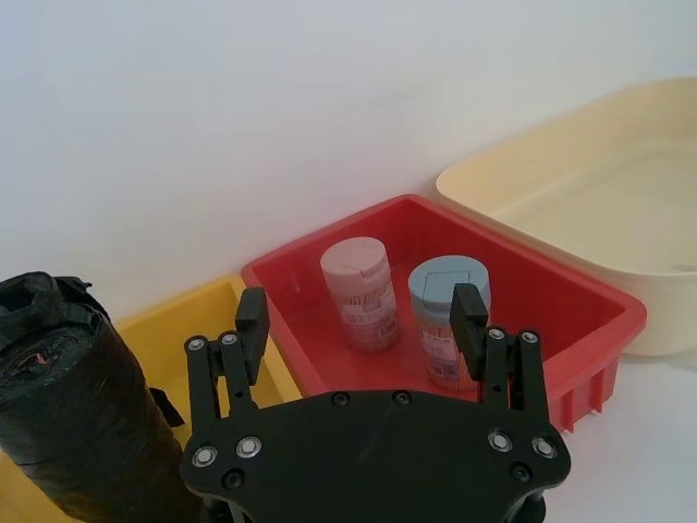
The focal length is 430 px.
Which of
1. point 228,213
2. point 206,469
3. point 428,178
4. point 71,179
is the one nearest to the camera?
point 206,469

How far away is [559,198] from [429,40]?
0.824 feet

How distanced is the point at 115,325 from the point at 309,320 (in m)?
0.163

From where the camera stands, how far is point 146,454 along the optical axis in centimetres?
18.0

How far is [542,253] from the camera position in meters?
0.301

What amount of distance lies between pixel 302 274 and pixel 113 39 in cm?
22.9

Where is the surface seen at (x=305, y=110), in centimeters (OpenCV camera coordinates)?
(-3.6, -12.9, 36.4)

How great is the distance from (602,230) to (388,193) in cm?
23.1

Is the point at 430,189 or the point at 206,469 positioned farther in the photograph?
the point at 430,189

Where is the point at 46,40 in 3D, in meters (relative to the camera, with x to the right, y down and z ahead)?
(-0.190, -0.140, 0.267)

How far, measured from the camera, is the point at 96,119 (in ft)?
0.962

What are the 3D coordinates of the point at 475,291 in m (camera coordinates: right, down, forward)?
(0.050, 0.011, 0.169)

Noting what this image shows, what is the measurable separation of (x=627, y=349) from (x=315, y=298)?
0.850ft

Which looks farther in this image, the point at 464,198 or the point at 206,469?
the point at 464,198

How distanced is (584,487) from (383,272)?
182mm

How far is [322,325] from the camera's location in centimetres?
39.9

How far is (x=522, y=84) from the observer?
0.465 meters

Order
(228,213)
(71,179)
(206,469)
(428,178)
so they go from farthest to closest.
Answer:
(428,178) → (228,213) → (71,179) → (206,469)

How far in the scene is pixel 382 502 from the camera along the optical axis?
0.303 feet

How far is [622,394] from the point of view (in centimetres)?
28.3

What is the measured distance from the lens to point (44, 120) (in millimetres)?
279

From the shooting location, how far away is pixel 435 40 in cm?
39.9

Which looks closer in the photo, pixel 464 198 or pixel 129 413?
pixel 129 413
